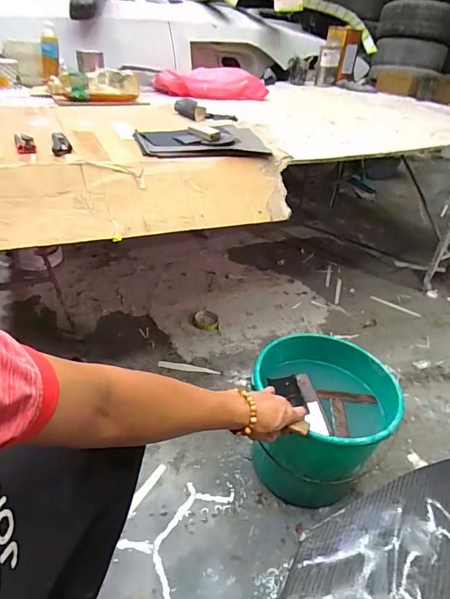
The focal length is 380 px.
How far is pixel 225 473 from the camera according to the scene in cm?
83.6

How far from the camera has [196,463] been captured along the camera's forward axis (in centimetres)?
85.4

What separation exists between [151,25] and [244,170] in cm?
137.6

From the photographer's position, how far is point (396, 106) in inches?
72.21

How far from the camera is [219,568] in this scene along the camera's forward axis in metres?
0.689

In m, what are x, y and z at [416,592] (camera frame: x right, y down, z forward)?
(0.219, 0.336, 0.440)

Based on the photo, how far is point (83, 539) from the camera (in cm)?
47.4

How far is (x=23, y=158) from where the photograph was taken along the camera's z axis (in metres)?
0.769

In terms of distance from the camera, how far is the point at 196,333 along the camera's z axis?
3.958 ft

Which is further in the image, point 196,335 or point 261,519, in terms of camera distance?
point 196,335

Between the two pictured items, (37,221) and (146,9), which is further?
(146,9)

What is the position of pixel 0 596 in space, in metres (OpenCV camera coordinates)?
(-0.204, 0.271, 0.351)

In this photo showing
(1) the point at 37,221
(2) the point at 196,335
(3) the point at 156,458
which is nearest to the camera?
(1) the point at 37,221

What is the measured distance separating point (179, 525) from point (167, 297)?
770mm

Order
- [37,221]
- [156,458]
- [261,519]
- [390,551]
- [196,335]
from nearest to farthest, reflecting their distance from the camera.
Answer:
[390,551] < [37,221] < [261,519] < [156,458] < [196,335]

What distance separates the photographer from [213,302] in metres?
1.340

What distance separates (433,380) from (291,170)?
155.3 centimetres

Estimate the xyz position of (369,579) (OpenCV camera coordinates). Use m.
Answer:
(0.174, 0.337, 0.463)

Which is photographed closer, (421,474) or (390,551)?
(390,551)

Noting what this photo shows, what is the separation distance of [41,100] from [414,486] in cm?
148.3

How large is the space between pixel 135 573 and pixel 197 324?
69.5cm

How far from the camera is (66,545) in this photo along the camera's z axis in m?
0.407

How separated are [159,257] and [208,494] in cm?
99.7
